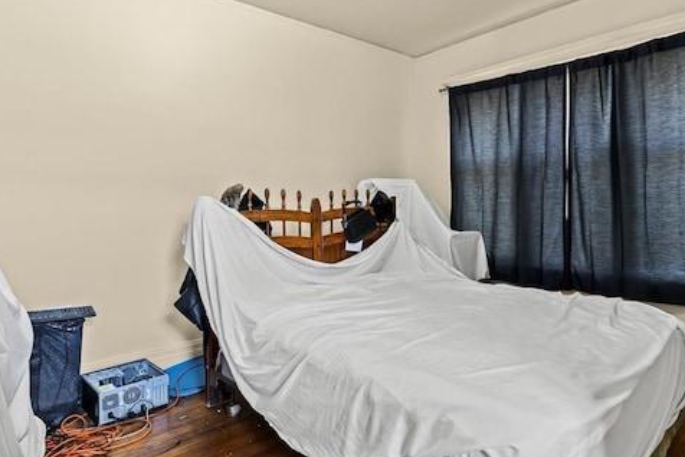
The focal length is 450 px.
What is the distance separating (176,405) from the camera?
114 inches

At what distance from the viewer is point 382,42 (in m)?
4.27

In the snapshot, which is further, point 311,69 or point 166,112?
point 311,69

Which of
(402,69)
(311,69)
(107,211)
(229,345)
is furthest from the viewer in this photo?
(402,69)

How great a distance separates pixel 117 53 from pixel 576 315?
3174mm

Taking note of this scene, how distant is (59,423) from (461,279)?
98.7 inches

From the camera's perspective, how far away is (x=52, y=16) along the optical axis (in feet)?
9.06

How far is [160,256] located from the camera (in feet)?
10.5

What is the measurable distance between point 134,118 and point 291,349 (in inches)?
77.5

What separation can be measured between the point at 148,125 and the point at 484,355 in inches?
103

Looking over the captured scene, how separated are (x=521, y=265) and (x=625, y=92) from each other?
1.54 m

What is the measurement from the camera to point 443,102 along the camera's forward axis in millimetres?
4364

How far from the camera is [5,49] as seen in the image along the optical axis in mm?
2657

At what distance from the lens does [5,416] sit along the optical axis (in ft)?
5.31

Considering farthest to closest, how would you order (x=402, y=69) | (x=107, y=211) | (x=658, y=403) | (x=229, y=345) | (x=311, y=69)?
(x=402, y=69) → (x=311, y=69) → (x=107, y=211) → (x=229, y=345) → (x=658, y=403)

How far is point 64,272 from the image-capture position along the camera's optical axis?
288cm

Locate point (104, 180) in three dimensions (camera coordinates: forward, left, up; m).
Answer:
(2.98, 1.50, 0.32)

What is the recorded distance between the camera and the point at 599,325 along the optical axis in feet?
6.70

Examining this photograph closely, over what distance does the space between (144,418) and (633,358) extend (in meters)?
2.53

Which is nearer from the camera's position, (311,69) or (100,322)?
(100,322)

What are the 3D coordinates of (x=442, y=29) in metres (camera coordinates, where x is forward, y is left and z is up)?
(3.89, -0.91, 1.81)

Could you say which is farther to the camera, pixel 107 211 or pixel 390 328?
pixel 107 211

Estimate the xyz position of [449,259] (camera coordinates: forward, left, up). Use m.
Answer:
(3.54, -0.87, -0.24)
